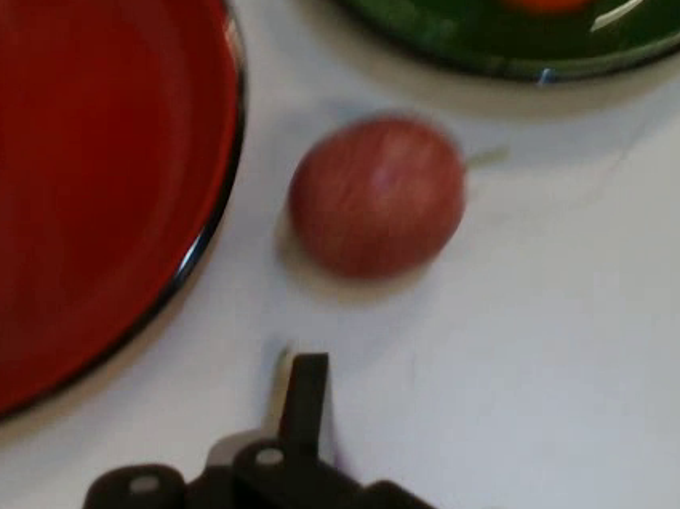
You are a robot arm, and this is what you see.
Of the round reddish fruit at <376, 196> and the red plate at <44, 114>, the camera is farther from the red plate.
The direct distance between the surface at <256, 471> and the red plate at <44, 114> works out to 30.5 cm.
Measured from the camera, the surface at <410, 372> is 36.9 cm away.
In camera coordinates, the surface at <492, 488> has a depth of 35.5 cm.
Weighing the surface at <256, 471> against the surface at <484, 36> for camera distance, the nearer is the surface at <256, 471>.
